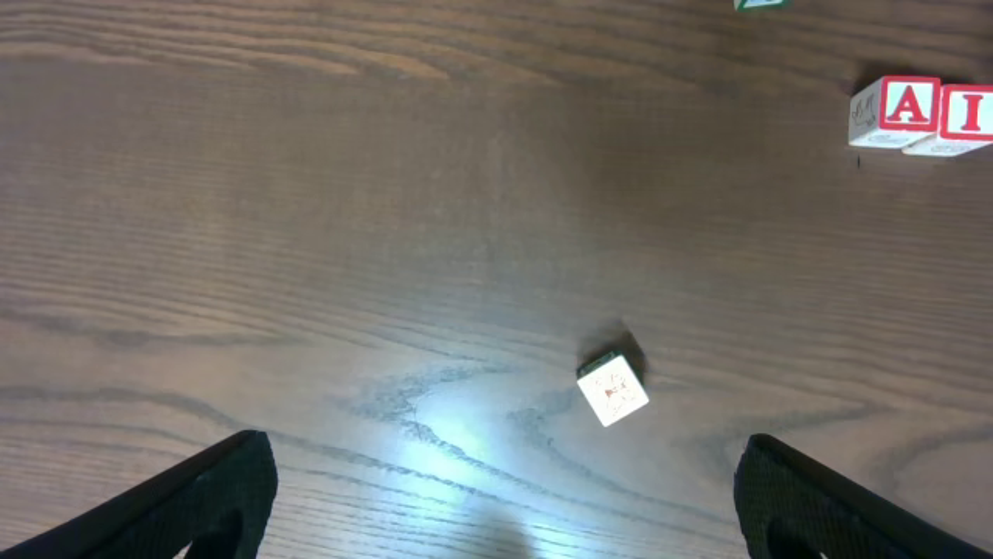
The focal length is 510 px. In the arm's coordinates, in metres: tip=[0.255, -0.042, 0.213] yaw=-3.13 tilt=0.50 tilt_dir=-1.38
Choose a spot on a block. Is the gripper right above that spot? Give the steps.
Block: at (894, 111)
Where the gripper would land: (532, 347)
Error right in the picture ≈ 0.195 m
Error up in the picture ≈ 0.134 m
Picture right, in the arm's axes = (cos(yaw), sin(yaw)) = (cos(-3.13), sin(-3.13)) = (-1.000, -0.012)
Picture up, in the arm's axes = (-sin(yaw), cos(yaw)) = (0.012, -1.000)
Move = error right · picture right + error up · picture up = 0.195 · (-1.000, -0.012) + 0.134 · (0.012, -1.000) = (-0.193, -0.136) m
Target = tip + move = (0.255, -0.042) + (-0.193, -0.136) = (0.062, -0.178) m
Distance to move = √((-0.193)² + (-0.136)²) = 0.236 m
Lined up (within 0.02 m)? 0.236 ≥ 0.02, so no
